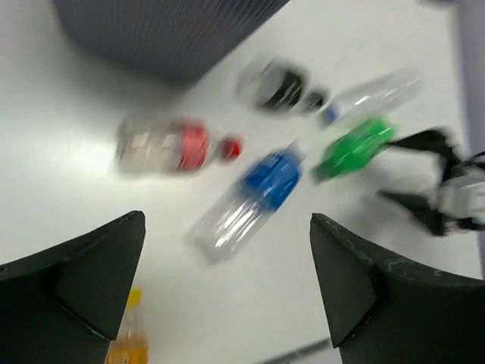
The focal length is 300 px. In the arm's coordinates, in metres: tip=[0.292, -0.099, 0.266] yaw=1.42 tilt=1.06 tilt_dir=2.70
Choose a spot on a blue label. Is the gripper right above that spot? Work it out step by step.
Blue label: pixel (273, 177)
Going straight down, the gripper lands at: (141, 216)
Gap right in the image ≈ 0.158 m
Gap up in the image ≈ 0.051 m
Image right, in the arm's axes = (cos(yaw), sin(yaw)) = (cos(1.42), sin(1.42)) = (0.150, 0.989)
Image up, in the arm's axes = (-sin(yaw), cos(yaw)) = (-0.989, 0.150)
Move = gap right × image right + gap up × image up = 0.158 × (0.150, 0.989) + 0.051 × (-0.989, 0.150) = (-0.027, 0.164) m
New position = tip + move = (0.292, -0.099) + (-0.027, 0.164) = (0.265, 0.065) m
Distance to move = √((-0.027)² + 0.164²) = 0.166 m
Lined up (within 0.02 m)? 0.166 ≥ 0.02, so no
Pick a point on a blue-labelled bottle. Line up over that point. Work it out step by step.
Blue-labelled bottle: pixel (229, 224)
Going straight down, the gripper lands at: (141, 216)
Gap right in the image ≈ 0.124 m
Gap up in the image ≈ -0.010 m
Image right, in the arm's axes = (cos(yaw), sin(yaw)) = (cos(1.42), sin(1.42)) = (0.150, 0.989)
Image up, in the arm's axes = (-sin(yaw), cos(yaw)) = (-0.989, 0.150)
Move = gap right × image right + gap up × image up = 0.124 × (0.150, 0.989) + (-0.010) × (-0.989, 0.150) = (0.028, 0.121) m
New position = tip + move = (0.292, -0.099) + (0.028, 0.121) = (0.320, 0.022) m
Distance to move = √(0.028² + 0.121²) = 0.124 m
Lined up before the move (within 0.02 m)? 0.124 ≥ 0.02, so no
